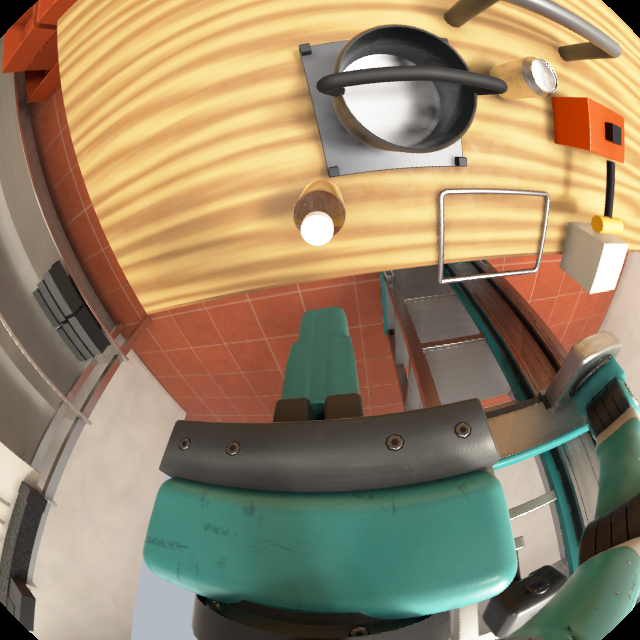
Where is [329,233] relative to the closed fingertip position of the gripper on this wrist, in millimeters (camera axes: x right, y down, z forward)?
(5, -98, 122)

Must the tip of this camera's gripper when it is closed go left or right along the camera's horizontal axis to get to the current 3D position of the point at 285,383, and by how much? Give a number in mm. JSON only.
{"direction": "left", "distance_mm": 17}

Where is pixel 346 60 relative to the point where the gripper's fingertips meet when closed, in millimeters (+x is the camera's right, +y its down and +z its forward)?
(29, -338, 74)

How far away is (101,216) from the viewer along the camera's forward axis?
0.393 m

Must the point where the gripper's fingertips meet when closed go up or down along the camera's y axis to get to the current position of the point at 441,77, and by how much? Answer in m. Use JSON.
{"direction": "up", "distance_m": 0.223}

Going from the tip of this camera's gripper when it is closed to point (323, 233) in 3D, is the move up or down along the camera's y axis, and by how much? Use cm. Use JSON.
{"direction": "up", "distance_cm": 9.8}

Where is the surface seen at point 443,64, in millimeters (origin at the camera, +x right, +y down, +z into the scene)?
(158, -328, 183)

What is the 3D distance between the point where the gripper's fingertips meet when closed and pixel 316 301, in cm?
128.8

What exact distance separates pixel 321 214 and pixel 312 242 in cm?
3.1

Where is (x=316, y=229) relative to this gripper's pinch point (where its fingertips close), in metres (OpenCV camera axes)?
(-0.008, -0.101, 0.120)

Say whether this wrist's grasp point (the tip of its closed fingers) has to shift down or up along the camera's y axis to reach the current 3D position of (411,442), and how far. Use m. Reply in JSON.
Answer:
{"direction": "down", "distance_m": 0.021}

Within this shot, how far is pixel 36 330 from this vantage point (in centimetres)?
87.7

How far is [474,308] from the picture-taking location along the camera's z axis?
2.610ft

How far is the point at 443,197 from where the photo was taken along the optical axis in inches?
14.42

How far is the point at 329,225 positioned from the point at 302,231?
28 mm

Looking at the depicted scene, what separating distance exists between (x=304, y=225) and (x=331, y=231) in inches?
1.11

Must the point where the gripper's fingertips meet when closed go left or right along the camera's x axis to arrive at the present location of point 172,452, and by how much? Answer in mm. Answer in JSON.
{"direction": "left", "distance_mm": 50}

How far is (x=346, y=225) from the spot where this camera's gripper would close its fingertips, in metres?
0.341

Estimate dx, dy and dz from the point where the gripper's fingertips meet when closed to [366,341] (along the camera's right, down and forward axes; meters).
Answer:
(0.286, 0.126, 1.454)

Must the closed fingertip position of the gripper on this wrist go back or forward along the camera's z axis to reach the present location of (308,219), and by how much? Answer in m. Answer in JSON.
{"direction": "forward", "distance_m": 0.114}
